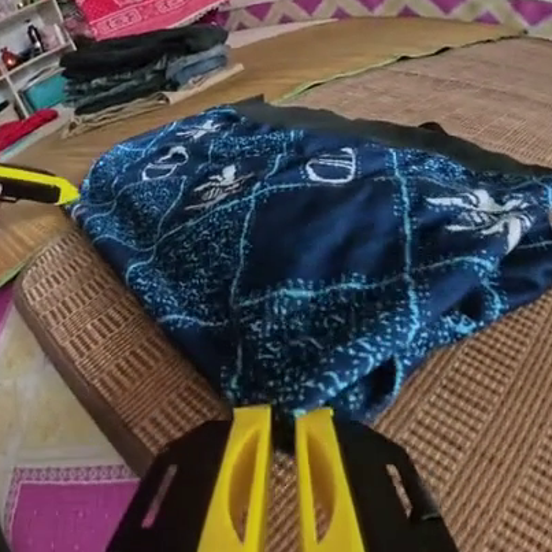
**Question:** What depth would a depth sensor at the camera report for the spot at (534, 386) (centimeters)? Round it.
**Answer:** 22 centimeters

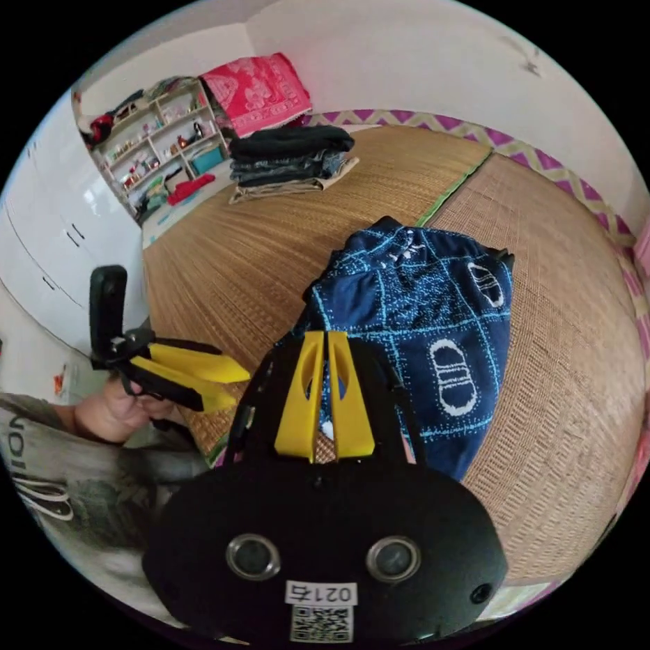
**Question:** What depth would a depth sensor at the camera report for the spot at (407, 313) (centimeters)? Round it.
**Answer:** 28 centimeters

